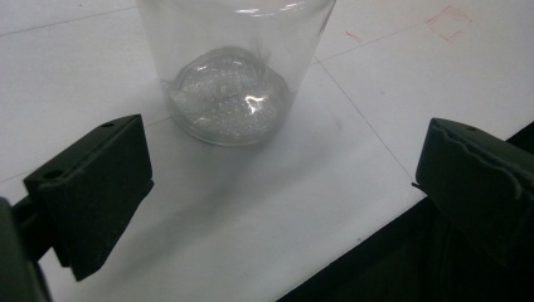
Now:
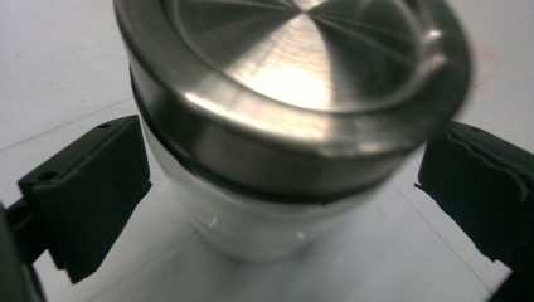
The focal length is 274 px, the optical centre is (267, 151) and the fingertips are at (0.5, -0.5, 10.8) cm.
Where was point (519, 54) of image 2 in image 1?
[492, 18]
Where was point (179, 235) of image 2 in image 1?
[155, 118]
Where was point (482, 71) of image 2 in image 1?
[455, 27]
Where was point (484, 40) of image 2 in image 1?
[462, 3]
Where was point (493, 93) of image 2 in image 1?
[461, 46]
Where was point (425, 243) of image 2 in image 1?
[372, 151]
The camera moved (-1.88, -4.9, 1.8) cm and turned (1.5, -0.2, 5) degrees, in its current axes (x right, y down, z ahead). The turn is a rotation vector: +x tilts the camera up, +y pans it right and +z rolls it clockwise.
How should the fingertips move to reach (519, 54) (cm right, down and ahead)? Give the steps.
Match in image 1: (492, 18)
Lens distortion: small
Corrected for the turn = (492, 18) rotated by (-1.5, 0.2, -5) degrees = (479, 8)
Parallax in y = 8 - 54 = -46 px
Pixels from centre = 8 - 151 = -143 px
Depth = (focal length · move down - pixels from centre · move ahead) / parallax = (274 · (-4.9) - (-143) · 1.8) / (-46) = (-1342.6 - (-257.4)) / (-46) = -1085.2 / (-46) = 23.6 cm
Right of the camera ≈ 21.9 cm
Down from the camera ≈ -8.4 cm
Offset = (right, down, depth) - fingertips = (21.9, -8.4, 23.6) - (0.5, -0.5, 10.8) = (21.4, -7.9, 12.8) cm
If I closed now, would that point be between the fingertips? no
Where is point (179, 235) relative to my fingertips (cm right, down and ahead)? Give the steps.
Match in image 1: (155, 118)
Lens distortion: small
Corrected for the turn = (155, 118) rotated by (-1.5, 0.2, -5) degrees = (154, 135)
Parallax in y = 135 - 235 = -100 px
Pixels from centre = 135 - 151 = -16 px
Depth = (focal length · move down - pixels from centre · move ahead) / parallax = (274 · (-4.9) - (-16) · 1.8) / (-100) = (-1342.6 - (-28.8)) / (-100) = -1313.8 / (-100) = 13.1 cm
Right of the camera = (x - centre x) · depth / focal length = (179 - 267) · 13.1 / 274 = -4.2 cm
Down from the camera = (y - centre y) · depth / focal length = (235 - 151) · 13.1 / 274 = 4.0 cm
Offset = (right, down, depth) - fingertips = (-4.2, 4.0, 13.1) - (0.5, -0.5, 10.8) = (-4.7, 4.5, 2.3) cm
If I closed now, would that point be between the fingertips? no
